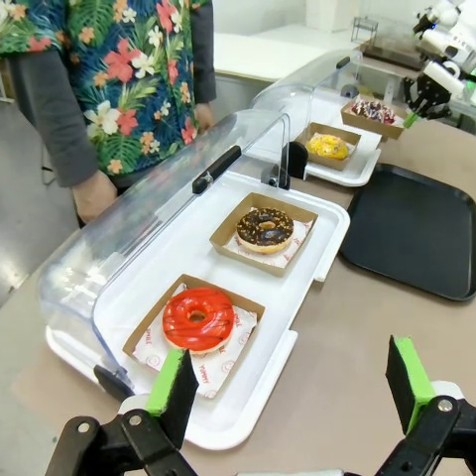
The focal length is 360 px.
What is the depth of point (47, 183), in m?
2.023
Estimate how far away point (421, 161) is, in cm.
84.4
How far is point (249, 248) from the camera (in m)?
0.556
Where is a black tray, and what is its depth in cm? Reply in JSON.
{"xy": [413, 233], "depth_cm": 64.4}
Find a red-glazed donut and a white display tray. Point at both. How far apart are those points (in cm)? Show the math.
Red-glazed donut: at (198, 316), depth ≈ 45.8 cm
White display tray: at (223, 420), depth ≈ 38.1 cm
Gap across the image ≈ 11.7 cm
Depth gap = 45.8 − 38.1 = 7.7 cm
Distance = √(gap across the image² + depth gap²) = √(11.7² + 7.7²) = 14.0 cm
